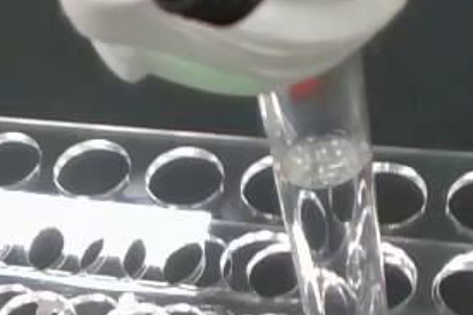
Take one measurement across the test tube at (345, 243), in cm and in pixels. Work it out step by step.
Physical span ≈ 1.7 cm
Edge pixels: (291, 250), (380, 239)
Apparent span = √((380 - 291)² + (250 - 239)²) = 90 px
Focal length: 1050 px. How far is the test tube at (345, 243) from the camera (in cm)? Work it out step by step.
Depth = focal length × physical span / apparent span = 1050 × 1.7 / 90 = 19.8 cm
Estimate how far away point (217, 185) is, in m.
0.26
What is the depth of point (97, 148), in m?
0.26
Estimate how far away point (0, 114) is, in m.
0.37
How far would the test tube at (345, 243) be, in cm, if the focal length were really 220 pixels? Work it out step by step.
Depth = focal length × physical span / apparent span = 220 × 1.7 / 90 = 4.2 cm
